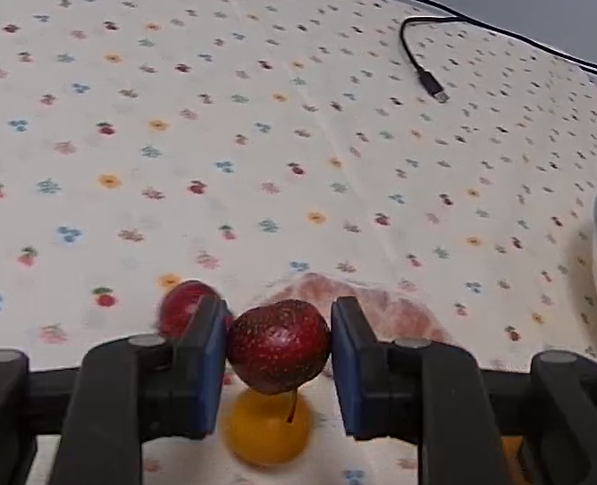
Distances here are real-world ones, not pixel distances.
From the point at (591, 206) to the point at (26, 125) it is 35 cm.
The point at (26, 125) lies at roughly 24 cm from the camera.
The point at (256, 355) is at a depth of 14 cm.
The camera depth at the point at (198, 63) is 33 cm.
Between the point at (417, 334) and the point at (443, 228), the more distant from the lens is the point at (443, 228).
